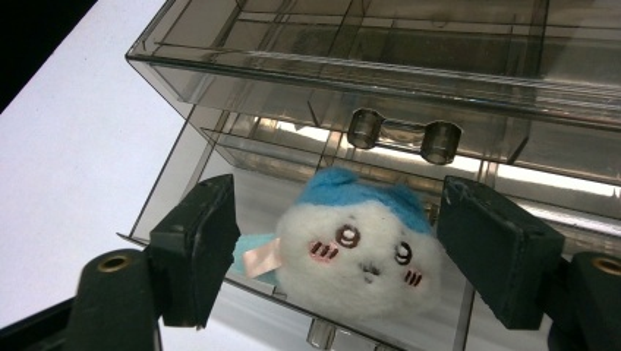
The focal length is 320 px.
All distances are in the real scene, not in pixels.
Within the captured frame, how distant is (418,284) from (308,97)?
0.255 feet

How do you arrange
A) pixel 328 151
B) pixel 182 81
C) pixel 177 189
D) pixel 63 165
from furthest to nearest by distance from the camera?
1. pixel 63 165
2. pixel 328 151
3. pixel 177 189
4. pixel 182 81

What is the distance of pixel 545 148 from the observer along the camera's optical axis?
0.311 feet

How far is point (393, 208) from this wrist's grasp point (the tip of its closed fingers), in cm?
2.3

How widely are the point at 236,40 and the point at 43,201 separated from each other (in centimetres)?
21.5

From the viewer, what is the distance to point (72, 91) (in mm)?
309

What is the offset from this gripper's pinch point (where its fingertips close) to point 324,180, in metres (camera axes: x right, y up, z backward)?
(-0.003, 0.004, -0.011)

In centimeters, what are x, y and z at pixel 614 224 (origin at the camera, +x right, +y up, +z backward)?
(14.9, -2.4, -15.5)

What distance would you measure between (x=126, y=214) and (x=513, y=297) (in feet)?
0.785

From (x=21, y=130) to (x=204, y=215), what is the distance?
0.346 m

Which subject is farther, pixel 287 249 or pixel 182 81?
pixel 182 81

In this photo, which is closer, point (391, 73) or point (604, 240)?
point (391, 73)

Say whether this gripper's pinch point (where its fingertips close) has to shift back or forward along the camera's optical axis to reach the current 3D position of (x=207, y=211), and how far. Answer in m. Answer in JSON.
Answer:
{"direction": "back", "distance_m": 0.040}

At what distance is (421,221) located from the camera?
120mm

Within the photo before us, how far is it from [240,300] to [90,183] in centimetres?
16.5

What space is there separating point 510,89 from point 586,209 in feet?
0.396

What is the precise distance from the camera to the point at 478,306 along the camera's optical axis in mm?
154

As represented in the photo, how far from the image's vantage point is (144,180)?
0.784ft

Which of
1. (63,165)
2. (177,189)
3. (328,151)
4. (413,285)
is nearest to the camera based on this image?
(413,285)

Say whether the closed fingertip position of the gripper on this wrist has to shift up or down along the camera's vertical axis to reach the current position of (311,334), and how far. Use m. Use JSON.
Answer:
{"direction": "down", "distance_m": 0.054}

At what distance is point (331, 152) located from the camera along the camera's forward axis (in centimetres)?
20.7

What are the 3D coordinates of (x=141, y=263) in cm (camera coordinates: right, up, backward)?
(-3.3, -1.7, -6.1)

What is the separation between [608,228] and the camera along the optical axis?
155 millimetres

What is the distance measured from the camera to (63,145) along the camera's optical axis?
0.913 ft

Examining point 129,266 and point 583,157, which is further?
point 583,157

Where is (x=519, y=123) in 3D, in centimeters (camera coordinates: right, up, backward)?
(5.9, 1.5, -8.9)

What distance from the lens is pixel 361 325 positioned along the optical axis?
0.113 meters
